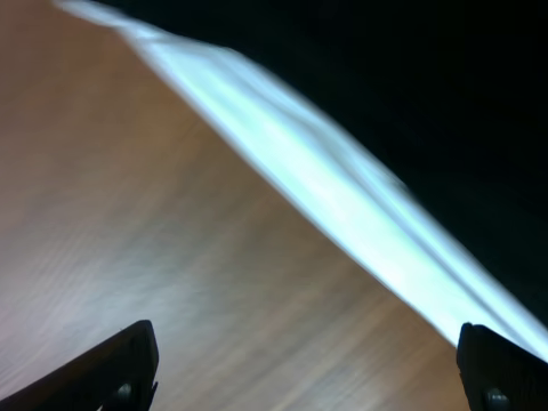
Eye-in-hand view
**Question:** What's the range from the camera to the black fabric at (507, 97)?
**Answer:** 15.2 centimeters

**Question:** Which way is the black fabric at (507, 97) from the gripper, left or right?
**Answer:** Right

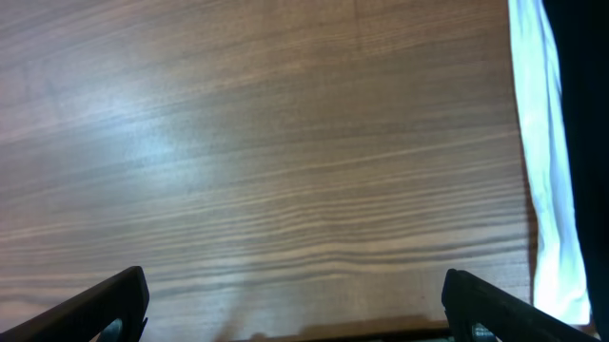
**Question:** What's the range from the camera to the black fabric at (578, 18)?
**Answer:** 31.9 centimeters

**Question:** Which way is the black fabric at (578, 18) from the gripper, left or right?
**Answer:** Right

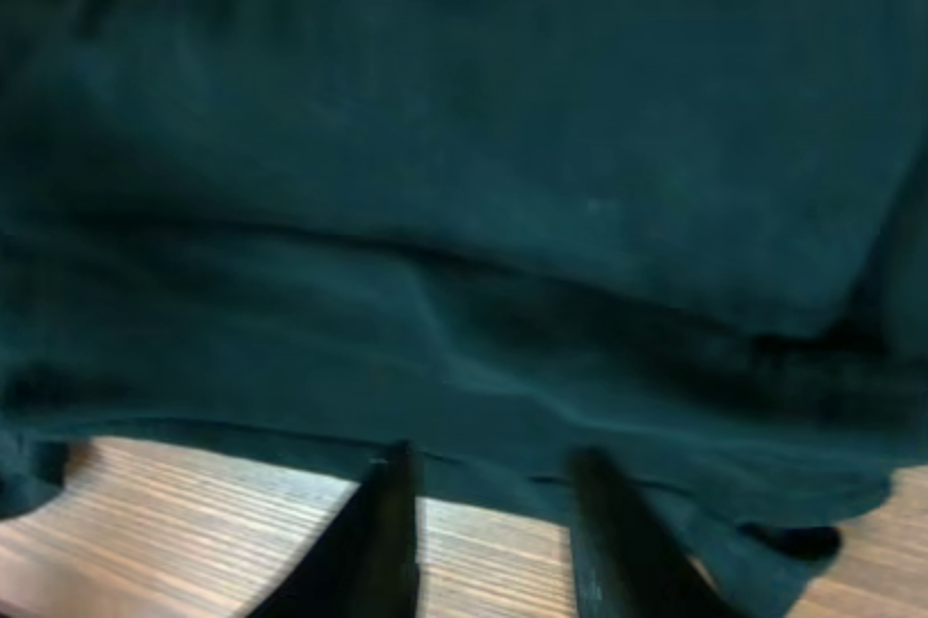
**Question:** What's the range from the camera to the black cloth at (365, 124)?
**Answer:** 20.5 centimeters

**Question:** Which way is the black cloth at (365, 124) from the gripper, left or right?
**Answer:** Left

